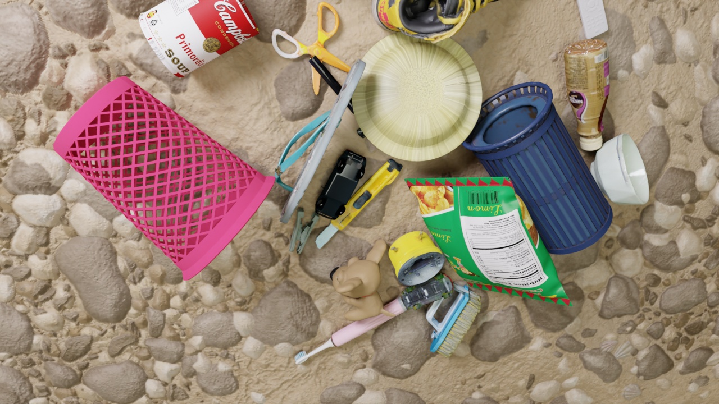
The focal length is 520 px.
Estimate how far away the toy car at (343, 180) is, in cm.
78.7
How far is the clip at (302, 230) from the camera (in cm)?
81.9
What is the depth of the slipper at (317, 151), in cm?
70.9
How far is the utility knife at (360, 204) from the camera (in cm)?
81.9
